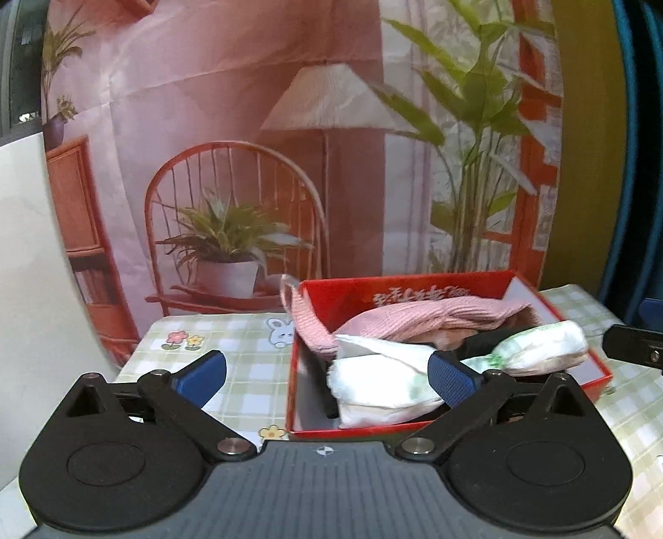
(1) Can you tell if the pink ribbed cloth near column 419, row 318 is closer to the camera than the green-checked tablecloth near column 243, row 360? Yes or no?
Solution: yes
(2) Can you tell if point column 275, row 353 is closer to the camera than the red box near column 415, row 291? Yes or no?
Solution: no
(3) Can you tell if point column 438, row 289 is closer to the camera than point column 394, row 306? Yes or no?
Solution: no
(4) Can you tell if point column 124, row 289 is closer to the camera than point column 299, row 138? Yes or no?
Solution: no
(5) Can you tell if point column 295, row 274 is closer to the camera than point column 476, row 67? Yes or no?
Solution: no
